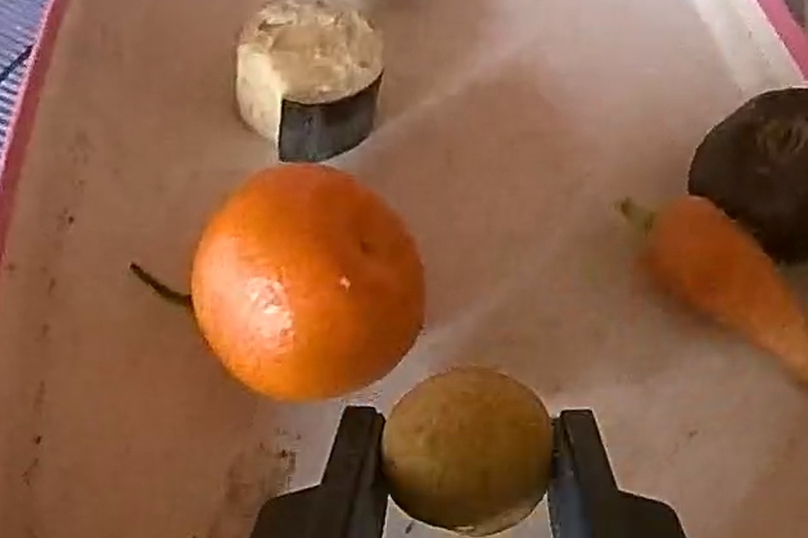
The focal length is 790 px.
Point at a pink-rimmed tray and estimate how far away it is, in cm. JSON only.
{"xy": [8, 227], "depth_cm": 12.7}
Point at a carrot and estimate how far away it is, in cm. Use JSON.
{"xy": [740, 292], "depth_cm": 15.5}
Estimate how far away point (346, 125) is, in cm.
17.1
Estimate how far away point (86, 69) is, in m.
0.172
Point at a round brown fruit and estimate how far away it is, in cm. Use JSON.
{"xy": [466, 443], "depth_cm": 10.1}
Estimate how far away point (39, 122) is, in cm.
14.5
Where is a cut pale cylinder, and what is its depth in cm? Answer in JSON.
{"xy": [310, 77], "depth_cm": 16.2}
